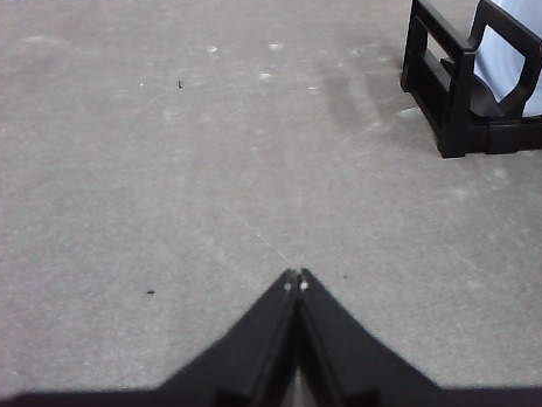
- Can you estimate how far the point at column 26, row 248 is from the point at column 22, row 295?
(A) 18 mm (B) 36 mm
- B
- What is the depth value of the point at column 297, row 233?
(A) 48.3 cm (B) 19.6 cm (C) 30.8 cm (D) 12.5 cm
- C
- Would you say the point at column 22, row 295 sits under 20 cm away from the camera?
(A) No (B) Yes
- A
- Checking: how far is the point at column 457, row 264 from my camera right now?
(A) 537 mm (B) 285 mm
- B
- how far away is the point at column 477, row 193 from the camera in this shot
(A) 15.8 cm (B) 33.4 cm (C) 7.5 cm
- B
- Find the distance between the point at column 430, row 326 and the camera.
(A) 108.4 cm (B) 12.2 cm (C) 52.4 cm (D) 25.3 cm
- D
